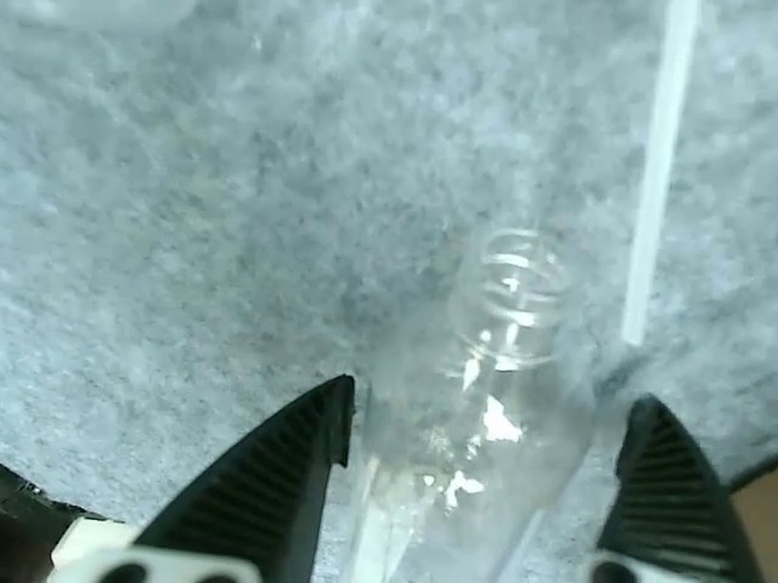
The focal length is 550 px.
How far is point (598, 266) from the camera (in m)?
0.100
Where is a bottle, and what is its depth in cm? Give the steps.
Position in the image: (477, 431)
Edges: (369, 397), (592, 424)
Span in the image = sqrt((592 - 369)**2 + (424 - 397)**2) = 225 px
Physical span ~ 5.2 cm
Distance from the camera = focal length * physical span / span in the image = 550 * 5.2 / 225 = 12.7 cm
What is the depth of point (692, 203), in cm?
9.0
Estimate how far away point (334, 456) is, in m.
0.116
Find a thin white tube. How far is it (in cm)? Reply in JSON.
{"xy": [682, 18], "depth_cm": 7.4}
